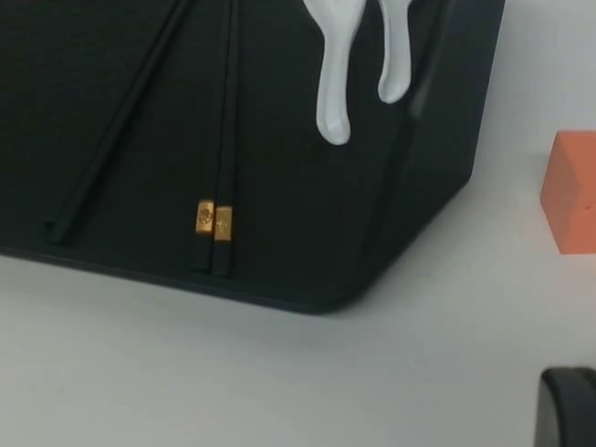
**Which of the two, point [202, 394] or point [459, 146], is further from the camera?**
point [459, 146]

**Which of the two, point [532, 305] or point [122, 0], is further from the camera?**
point [122, 0]

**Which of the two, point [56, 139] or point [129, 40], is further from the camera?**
point [129, 40]

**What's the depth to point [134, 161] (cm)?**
approximately 38.2 cm

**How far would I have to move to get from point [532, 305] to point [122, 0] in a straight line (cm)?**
approximately 31.1 cm

